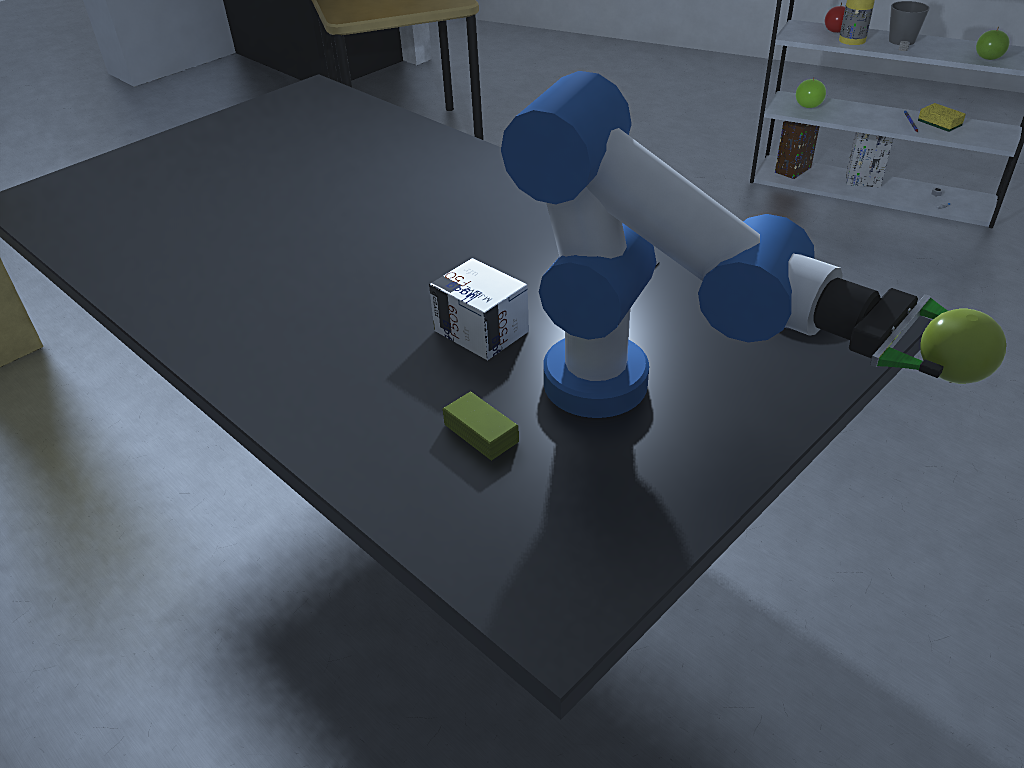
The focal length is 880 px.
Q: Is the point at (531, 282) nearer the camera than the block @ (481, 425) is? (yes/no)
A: no
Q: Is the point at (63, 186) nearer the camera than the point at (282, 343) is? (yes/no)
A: no
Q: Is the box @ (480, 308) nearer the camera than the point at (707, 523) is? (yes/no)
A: no
